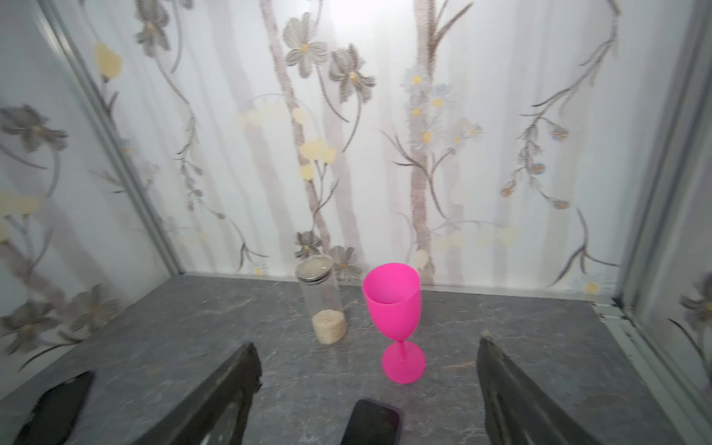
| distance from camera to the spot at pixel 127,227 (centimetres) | 73.0 |
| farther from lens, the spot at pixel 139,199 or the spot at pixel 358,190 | spot at pixel 139,199 |
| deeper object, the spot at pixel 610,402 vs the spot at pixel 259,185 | spot at pixel 259,185 |
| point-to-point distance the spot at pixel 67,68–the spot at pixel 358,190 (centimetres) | 75.8 |
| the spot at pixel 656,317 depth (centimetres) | 44.6 |
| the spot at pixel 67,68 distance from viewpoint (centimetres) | 60.9 |
